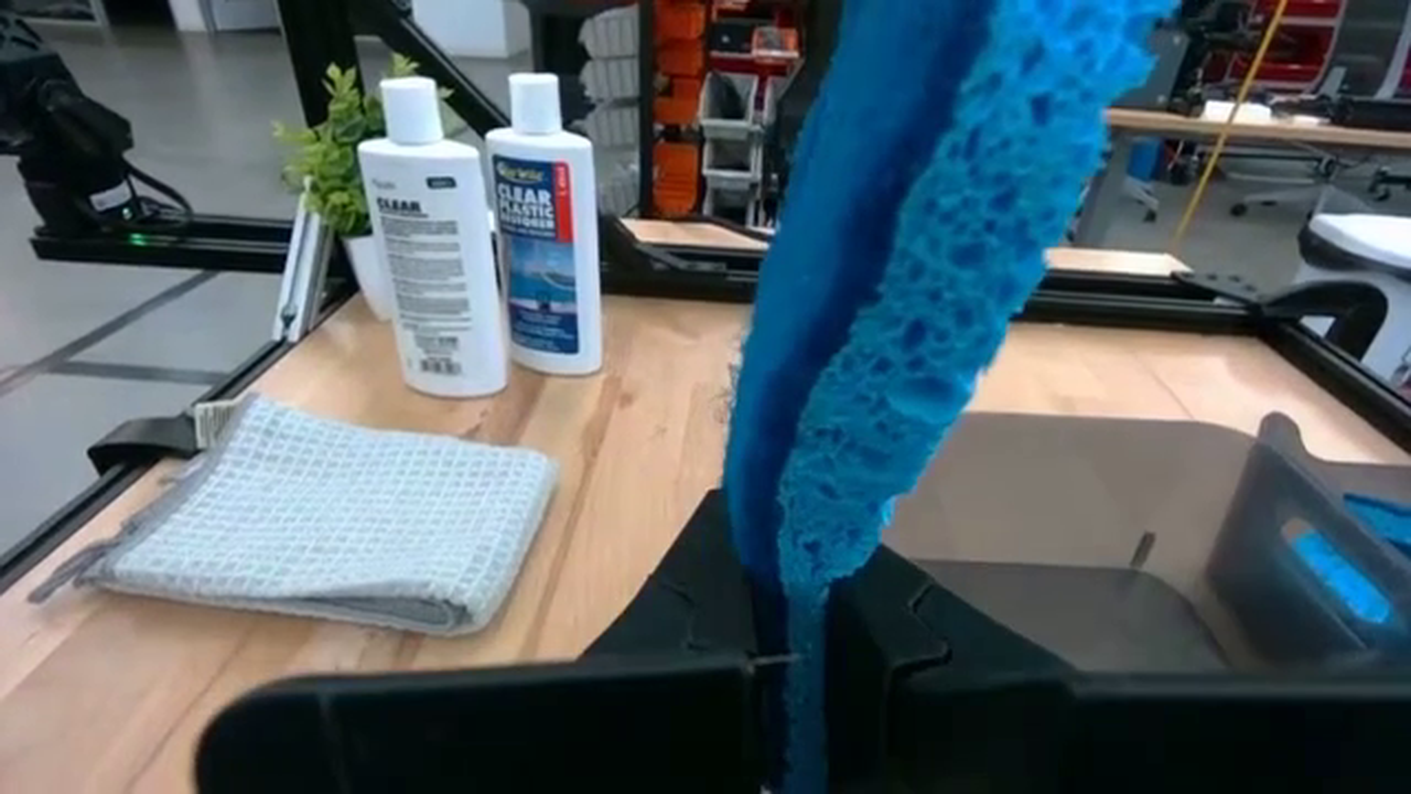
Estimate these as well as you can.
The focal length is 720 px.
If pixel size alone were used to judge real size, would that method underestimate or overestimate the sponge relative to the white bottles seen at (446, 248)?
overestimate
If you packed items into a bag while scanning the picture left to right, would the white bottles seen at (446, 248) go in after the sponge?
no
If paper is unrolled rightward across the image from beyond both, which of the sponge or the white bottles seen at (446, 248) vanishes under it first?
the white bottles
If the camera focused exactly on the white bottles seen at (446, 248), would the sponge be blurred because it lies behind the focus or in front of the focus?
in front of the focus
